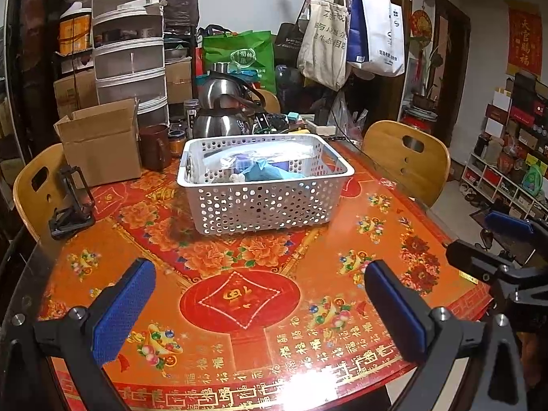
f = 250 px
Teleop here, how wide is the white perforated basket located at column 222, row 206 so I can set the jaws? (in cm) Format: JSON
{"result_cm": 29}
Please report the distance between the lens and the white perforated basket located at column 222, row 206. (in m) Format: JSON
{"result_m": 0.40}
